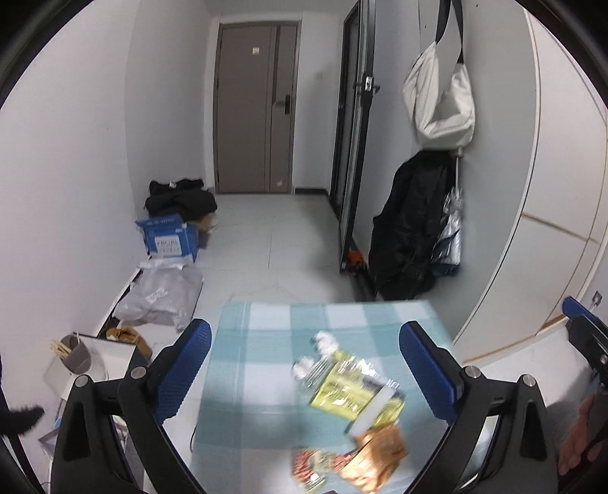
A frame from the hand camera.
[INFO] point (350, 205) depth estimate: 1049 millimeters
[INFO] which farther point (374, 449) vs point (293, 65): point (293, 65)
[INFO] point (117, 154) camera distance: 749 millimeters
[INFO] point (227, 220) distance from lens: 1794 millimeters
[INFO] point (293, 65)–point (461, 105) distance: 2114 millimeters
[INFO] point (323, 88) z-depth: 1861 millimeters
